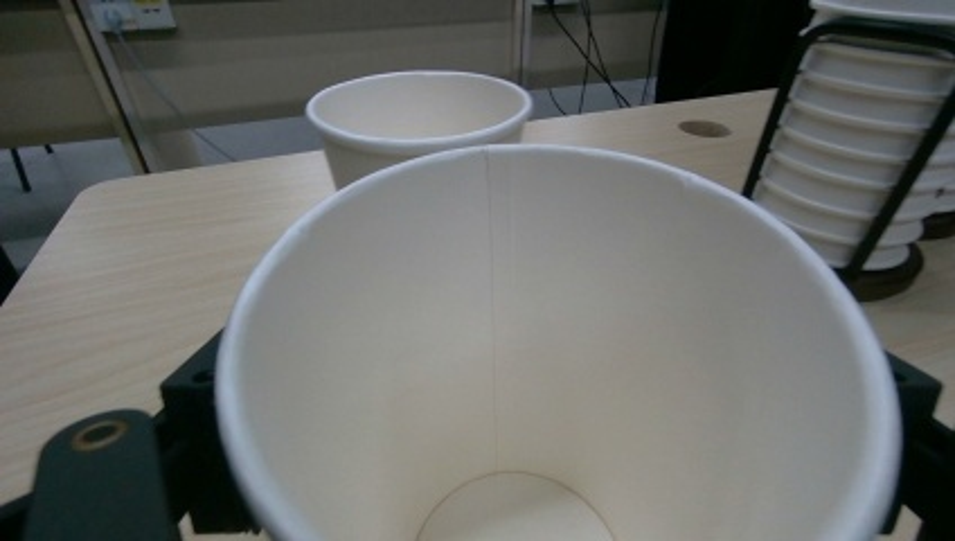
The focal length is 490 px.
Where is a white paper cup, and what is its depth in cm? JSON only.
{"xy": [388, 118], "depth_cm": 22.7}
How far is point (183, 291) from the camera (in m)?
0.272
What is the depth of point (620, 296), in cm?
10.5
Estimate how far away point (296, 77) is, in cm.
144.5
